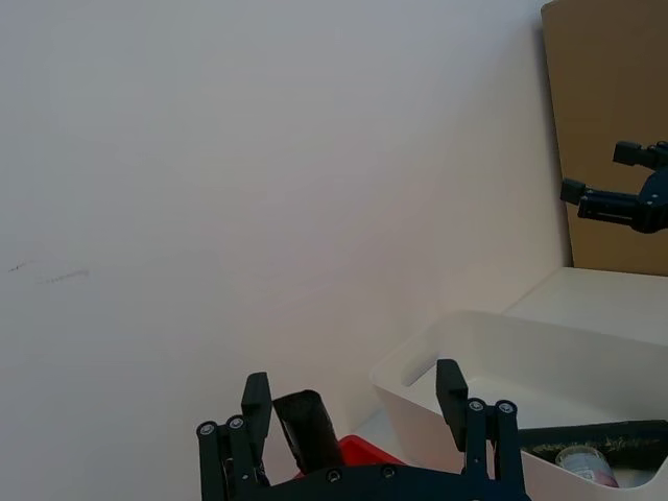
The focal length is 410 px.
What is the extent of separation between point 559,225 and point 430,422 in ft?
2.039

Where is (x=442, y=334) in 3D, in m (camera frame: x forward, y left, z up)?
(0.589, -0.152, -0.129)

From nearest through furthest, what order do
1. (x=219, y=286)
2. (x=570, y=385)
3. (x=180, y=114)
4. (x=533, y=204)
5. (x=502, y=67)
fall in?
(x=180, y=114)
(x=219, y=286)
(x=570, y=385)
(x=502, y=67)
(x=533, y=204)

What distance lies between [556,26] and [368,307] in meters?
0.568

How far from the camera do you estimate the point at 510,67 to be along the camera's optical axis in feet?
2.362

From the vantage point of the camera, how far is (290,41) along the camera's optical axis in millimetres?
494

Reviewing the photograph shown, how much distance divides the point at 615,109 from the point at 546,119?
0.150m

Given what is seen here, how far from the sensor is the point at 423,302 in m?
0.654

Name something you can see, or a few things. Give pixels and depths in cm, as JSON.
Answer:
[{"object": "white box", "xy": [470, 349], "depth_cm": 60.5}]

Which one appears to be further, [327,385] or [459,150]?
[459,150]

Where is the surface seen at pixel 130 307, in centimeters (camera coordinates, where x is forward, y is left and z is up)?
(41.7, 20.9, -6.4)

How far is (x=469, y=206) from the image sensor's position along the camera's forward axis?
69.4cm

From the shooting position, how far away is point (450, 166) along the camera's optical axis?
660 mm

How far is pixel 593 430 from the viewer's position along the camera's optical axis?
0.423m

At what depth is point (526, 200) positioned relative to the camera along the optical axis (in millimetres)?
787

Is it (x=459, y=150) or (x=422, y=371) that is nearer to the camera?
(x=422, y=371)

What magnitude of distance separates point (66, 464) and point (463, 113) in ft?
2.257

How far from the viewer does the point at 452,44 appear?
63.5 centimetres
